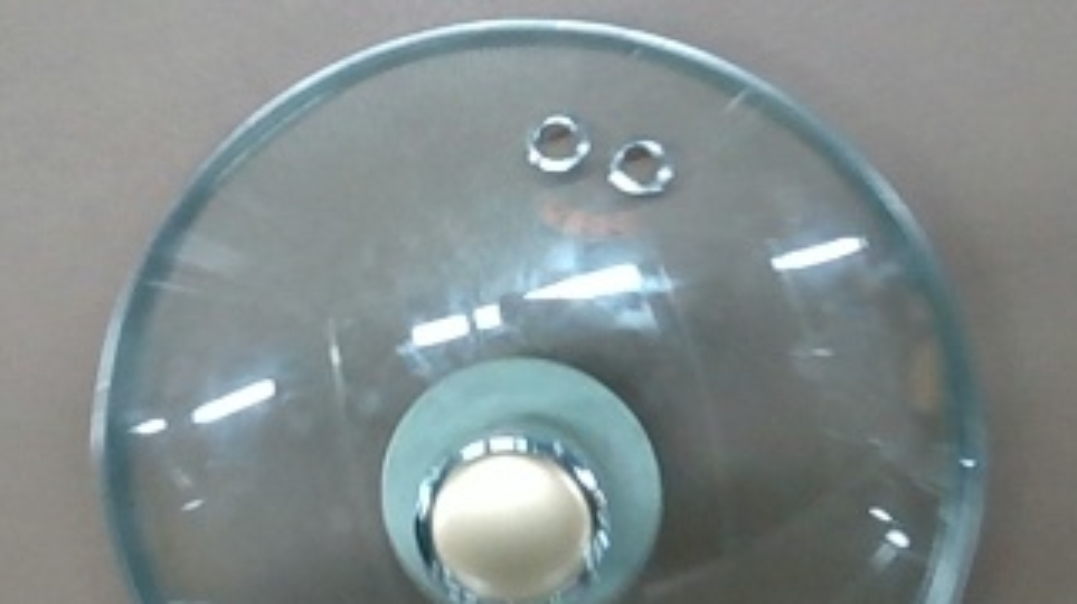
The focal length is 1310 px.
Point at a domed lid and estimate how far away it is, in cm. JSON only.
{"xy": [535, 421], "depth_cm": 32.6}
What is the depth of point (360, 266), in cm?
35.7
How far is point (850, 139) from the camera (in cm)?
34.0
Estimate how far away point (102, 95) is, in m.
0.356
